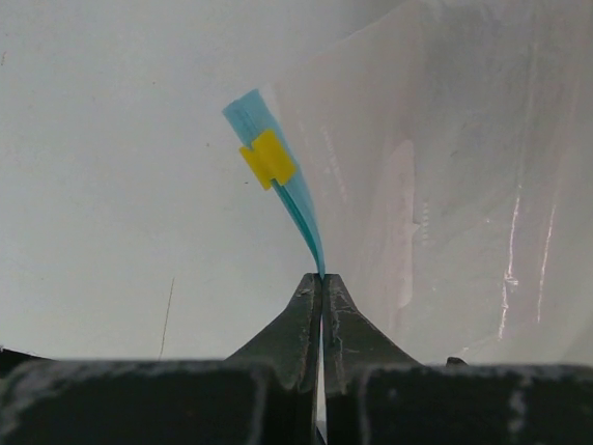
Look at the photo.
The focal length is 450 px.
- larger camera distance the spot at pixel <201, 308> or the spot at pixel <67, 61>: the spot at pixel <201, 308>
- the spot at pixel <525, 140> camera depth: 27.9 cm
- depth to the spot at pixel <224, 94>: 21.6 cm
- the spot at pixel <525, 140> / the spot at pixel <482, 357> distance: 19.2 cm
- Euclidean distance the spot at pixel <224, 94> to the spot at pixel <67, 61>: 6.5 cm
